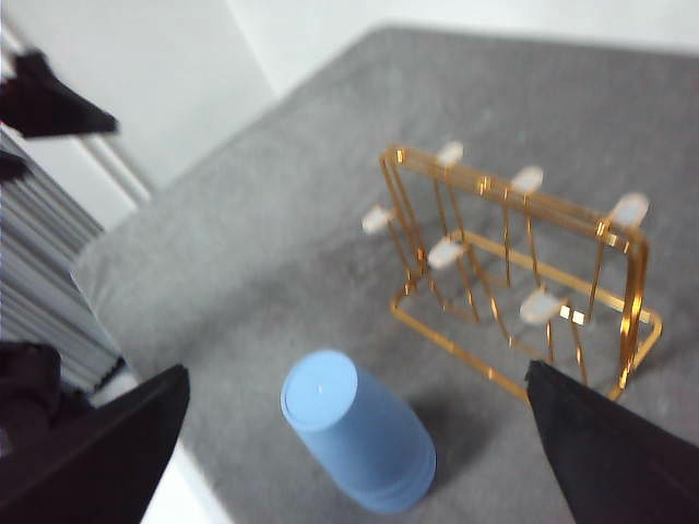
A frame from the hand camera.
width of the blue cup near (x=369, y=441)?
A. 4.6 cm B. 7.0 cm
B
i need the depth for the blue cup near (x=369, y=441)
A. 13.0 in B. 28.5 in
A
